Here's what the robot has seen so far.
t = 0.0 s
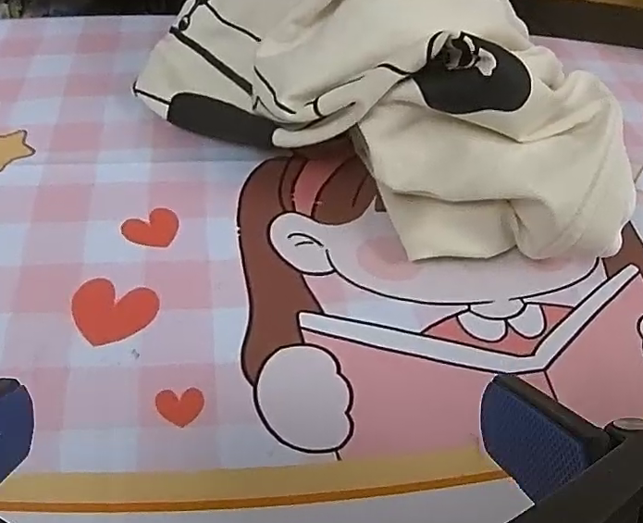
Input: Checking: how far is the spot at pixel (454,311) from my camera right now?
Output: About 279 millimetres.
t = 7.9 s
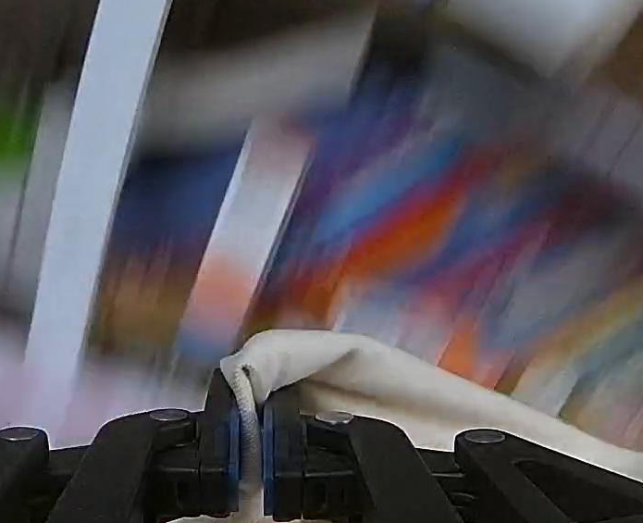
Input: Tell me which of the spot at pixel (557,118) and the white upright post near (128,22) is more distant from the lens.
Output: Looks like the spot at pixel (557,118).
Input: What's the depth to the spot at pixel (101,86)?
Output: It's about 399 millimetres away.
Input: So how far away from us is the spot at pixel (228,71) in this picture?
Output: Looks like 446 millimetres.
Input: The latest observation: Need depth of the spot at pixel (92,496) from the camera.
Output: Estimated at 78 millimetres.
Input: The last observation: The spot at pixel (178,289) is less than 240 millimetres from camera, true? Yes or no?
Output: no
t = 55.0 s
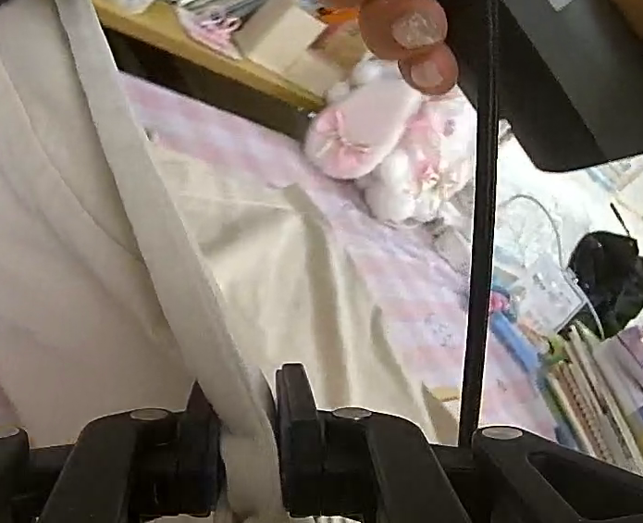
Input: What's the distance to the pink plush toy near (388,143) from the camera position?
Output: The camera is 708 millimetres from the pink plush toy near (388,143).
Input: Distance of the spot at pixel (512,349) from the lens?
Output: Close to 781 millimetres.
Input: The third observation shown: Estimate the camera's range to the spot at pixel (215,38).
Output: 647 millimetres or so.
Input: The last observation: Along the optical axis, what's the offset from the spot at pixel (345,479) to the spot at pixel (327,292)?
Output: The gap is 446 millimetres.
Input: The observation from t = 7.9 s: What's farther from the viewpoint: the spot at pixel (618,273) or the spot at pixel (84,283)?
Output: The farther one is the spot at pixel (618,273).
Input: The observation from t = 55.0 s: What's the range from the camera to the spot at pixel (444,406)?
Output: The spot at pixel (444,406) sits about 583 millimetres away.
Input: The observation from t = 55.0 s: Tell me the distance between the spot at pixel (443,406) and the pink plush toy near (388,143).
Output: Looks like 276 millimetres.
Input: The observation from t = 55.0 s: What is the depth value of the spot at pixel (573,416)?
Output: Around 754 millimetres.
